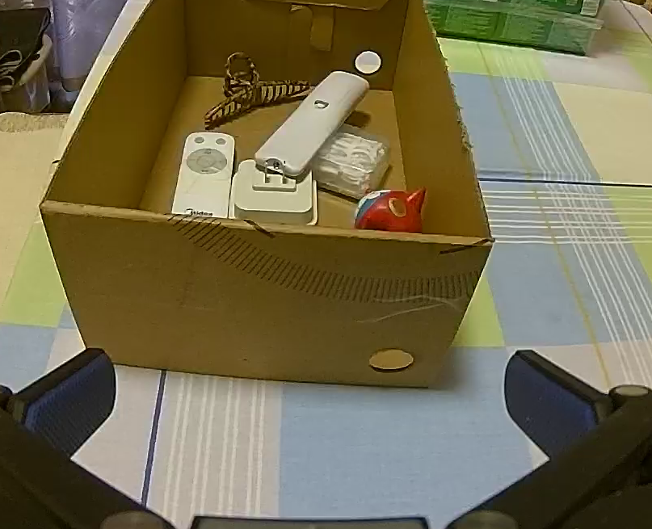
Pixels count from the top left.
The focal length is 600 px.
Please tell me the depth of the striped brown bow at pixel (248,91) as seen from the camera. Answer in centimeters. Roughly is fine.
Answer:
Approximately 53 centimeters.
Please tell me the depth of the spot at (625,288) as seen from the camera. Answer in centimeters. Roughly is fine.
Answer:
Approximately 44 centimeters.
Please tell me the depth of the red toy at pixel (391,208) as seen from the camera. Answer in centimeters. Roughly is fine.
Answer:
Approximately 37 centimeters.
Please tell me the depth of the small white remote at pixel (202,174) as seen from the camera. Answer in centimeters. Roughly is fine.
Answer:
Approximately 46 centimeters.
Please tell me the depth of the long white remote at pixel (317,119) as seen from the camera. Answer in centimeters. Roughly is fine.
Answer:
Approximately 47 centimeters.
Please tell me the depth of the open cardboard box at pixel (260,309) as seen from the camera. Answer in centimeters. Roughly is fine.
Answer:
Approximately 31 centimeters.
